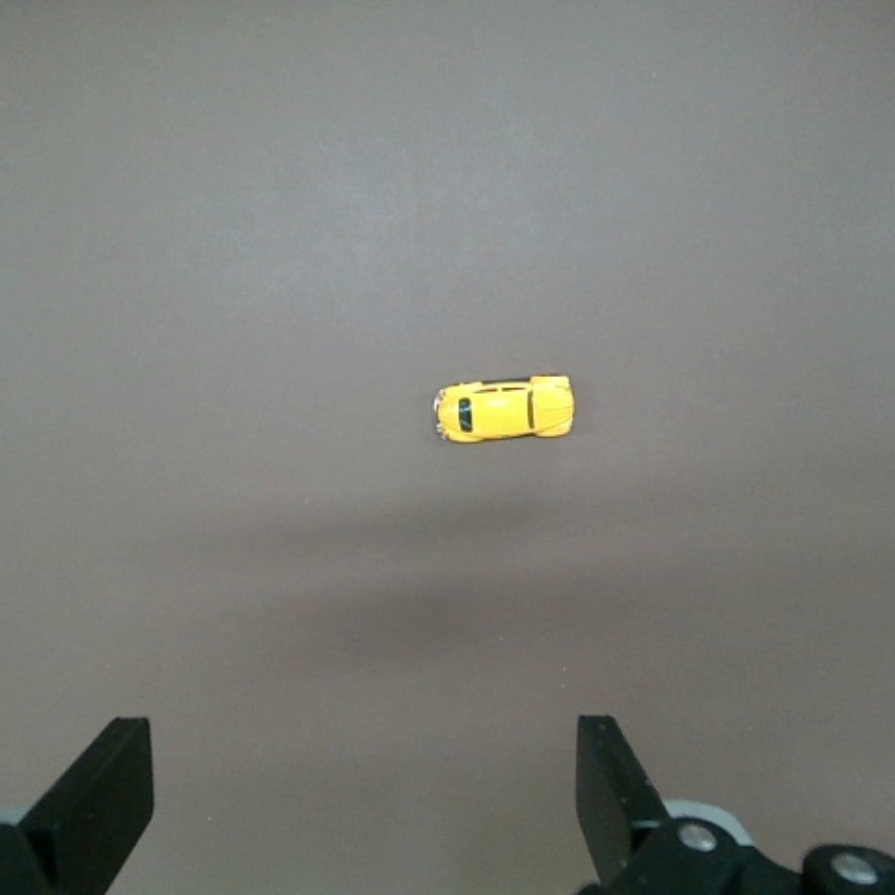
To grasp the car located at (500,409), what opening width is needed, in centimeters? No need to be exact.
Probably around 4 centimeters.
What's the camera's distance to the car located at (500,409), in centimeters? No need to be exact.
It's 56 centimeters away.
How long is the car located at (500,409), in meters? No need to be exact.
About 0.11 meters.
